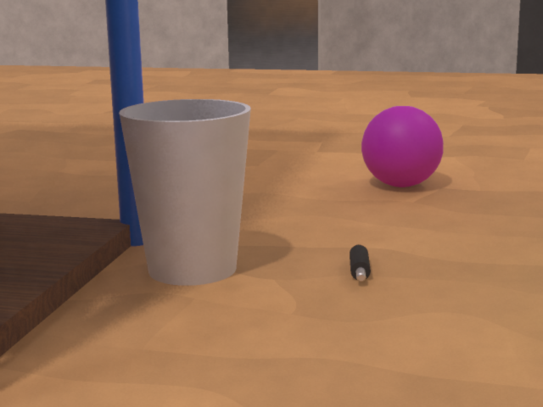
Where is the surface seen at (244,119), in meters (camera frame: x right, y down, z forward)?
(-0.015, -0.048, 0.521)

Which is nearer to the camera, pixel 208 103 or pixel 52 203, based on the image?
pixel 208 103

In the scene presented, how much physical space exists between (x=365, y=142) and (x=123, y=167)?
0.221 meters

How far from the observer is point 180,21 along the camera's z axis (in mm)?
3135

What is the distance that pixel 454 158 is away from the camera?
841 mm

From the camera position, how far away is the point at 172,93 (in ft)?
4.089

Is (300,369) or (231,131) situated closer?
(300,369)

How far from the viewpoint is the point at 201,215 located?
0.520m

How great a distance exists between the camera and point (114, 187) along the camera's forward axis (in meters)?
0.759

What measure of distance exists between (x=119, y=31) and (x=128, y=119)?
3.37 inches

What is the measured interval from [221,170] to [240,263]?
8.0 centimetres

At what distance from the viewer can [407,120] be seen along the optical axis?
711 mm

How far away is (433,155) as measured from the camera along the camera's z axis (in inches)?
28.11

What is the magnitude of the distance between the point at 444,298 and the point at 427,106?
25.03 inches

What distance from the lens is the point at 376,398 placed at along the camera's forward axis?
39.8 cm

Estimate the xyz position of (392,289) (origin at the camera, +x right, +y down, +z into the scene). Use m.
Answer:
(0.070, 0.050, 0.523)

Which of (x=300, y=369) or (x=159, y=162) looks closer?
(x=300, y=369)
